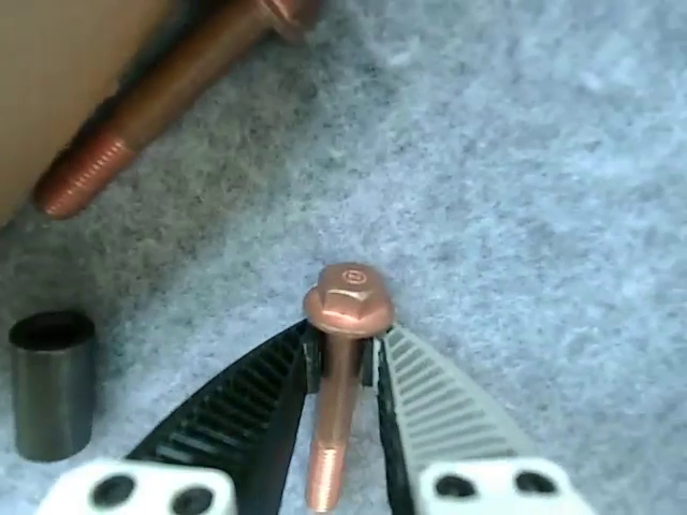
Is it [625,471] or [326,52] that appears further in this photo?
[625,471]

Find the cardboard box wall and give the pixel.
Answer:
[64, 64]

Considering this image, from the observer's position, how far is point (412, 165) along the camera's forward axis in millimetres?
102

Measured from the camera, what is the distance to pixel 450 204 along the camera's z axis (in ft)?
0.343

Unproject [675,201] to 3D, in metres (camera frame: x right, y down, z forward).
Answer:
(0.070, -0.012, 0.102)

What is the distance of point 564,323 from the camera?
0.374 feet

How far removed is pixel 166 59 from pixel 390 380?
7.5 cm

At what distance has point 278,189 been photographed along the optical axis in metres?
0.106

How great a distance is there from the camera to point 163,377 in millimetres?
126

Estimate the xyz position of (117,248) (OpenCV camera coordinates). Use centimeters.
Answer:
(-5.3, -0.2, 11.3)

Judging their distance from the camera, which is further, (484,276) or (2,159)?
(484,276)

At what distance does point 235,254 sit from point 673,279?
0.325 ft

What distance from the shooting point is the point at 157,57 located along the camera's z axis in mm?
96

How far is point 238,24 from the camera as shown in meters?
0.084

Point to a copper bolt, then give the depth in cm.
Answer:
(341, 369), 11.3 cm

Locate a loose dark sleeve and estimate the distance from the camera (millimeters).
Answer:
[53, 385], 112 millimeters

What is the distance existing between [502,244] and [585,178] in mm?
21

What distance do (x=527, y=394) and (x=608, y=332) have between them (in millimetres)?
24

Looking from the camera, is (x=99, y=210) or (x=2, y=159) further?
(x=99, y=210)

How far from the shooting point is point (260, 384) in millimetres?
99
